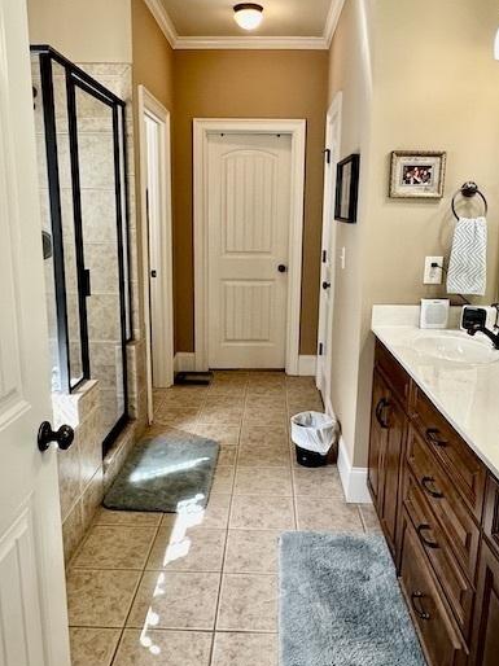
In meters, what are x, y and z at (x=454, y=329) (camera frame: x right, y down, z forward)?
(0.93, -0.01, 2.42)

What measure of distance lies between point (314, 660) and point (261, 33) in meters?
3.94

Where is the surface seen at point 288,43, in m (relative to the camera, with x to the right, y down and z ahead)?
(0.29, -2.19, 4.05)

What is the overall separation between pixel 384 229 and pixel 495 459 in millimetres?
1420

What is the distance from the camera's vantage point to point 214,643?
1.79 metres

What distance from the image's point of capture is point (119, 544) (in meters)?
2.33

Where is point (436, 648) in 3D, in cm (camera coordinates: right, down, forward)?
(53, 89, 152)

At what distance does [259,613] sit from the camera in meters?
1.92

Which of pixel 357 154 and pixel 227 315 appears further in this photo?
pixel 227 315

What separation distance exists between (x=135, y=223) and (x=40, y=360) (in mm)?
2094

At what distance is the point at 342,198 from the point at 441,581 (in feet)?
6.93

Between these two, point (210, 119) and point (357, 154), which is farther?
point (210, 119)

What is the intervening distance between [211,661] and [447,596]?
0.79m

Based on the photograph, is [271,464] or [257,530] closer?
[257,530]

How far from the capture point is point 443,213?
2.34 meters

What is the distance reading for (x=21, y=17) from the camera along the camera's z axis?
105cm

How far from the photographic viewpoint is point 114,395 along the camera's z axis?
312 cm

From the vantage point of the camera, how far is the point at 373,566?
2.14 metres

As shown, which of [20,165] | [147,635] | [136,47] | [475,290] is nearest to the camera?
[20,165]

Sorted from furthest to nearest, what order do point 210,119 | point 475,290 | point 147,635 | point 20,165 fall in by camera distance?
point 210,119
point 475,290
point 147,635
point 20,165

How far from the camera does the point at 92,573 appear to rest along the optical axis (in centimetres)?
214

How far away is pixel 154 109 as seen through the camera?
3526 mm

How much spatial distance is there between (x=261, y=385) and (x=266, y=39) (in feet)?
8.74
